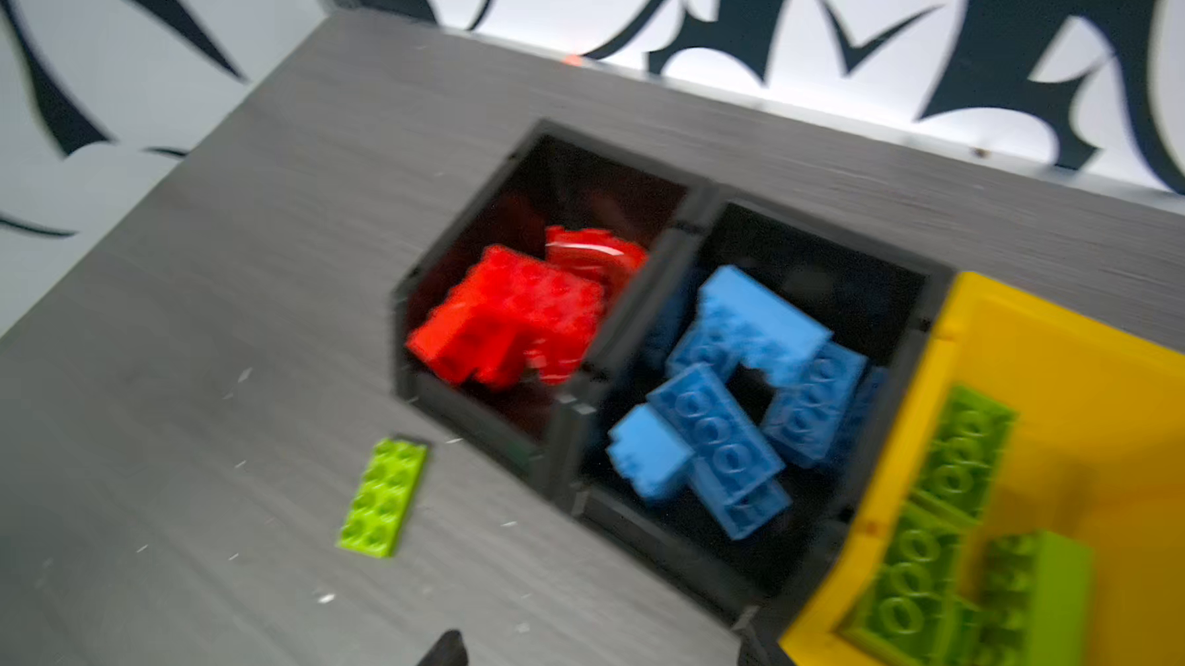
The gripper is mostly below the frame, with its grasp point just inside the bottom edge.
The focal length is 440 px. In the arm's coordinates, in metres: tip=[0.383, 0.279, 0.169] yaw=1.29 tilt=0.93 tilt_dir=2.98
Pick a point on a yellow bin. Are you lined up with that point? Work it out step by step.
Yellow bin: at (1134, 469)
Where the gripper would land if lowered straight down: (654, 635)
Offset right in the image ≈ 0.225 m
Offset up in the image ≈ 0.063 m
Image right, in the arm's axes = (cos(yaw), sin(yaw)) = (cos(1.29), sin(1.29)) = (0.277, 0.961)
Image up, in the arm's axes = (-sin(yaw), cos(yaw)) = (-0.961, 0.277)
Move = offset right × image right + offset up × image up = 0.225 × (0.277, 0.961) + 0.063 × (-0.961, 0.277) = (0.002, 0.234) m
Goal = tip + move = (0.383, 0.279) + (0.002, 0.234) = (0.385, 0.513) m
Length of the move = √(0.002² + 0.234²) = 0.234 m
Lined up (within 0.02 m)? 0.234 ≥ 0.02, so no
